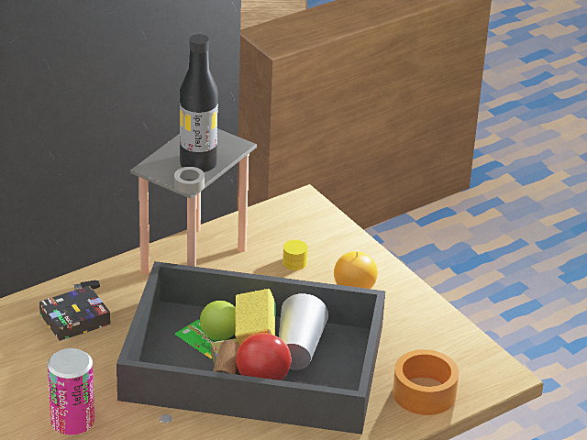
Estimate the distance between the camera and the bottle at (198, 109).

2.8 m

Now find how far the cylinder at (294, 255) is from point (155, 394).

0.4 m

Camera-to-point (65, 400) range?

2.6 m

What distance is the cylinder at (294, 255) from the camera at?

3.0 m

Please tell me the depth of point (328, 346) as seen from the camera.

2.8 m

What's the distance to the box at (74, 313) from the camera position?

2.8 m

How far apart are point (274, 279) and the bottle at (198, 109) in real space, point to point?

0.3 m

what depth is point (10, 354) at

2.8 m

